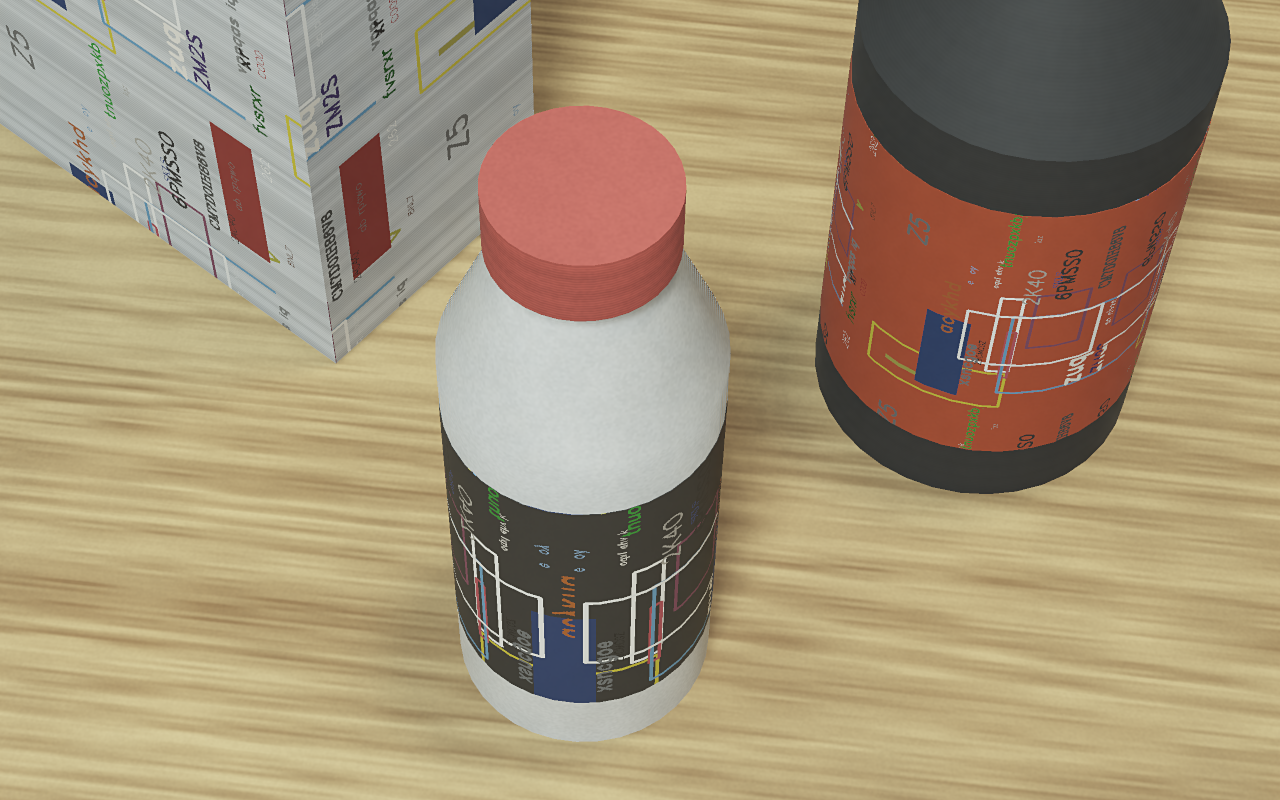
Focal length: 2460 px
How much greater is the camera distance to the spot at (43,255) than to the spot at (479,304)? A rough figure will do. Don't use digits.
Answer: one hundred forty millimetres
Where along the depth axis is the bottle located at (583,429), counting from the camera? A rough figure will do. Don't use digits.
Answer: three hundred sixty-eight millimetres
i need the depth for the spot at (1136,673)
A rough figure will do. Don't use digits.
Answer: four hundred fifty-five millimetres
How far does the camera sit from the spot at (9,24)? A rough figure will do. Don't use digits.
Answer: four hundred eighty-nine millimetres
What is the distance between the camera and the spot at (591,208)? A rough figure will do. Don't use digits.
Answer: three hundred fifty millimetres
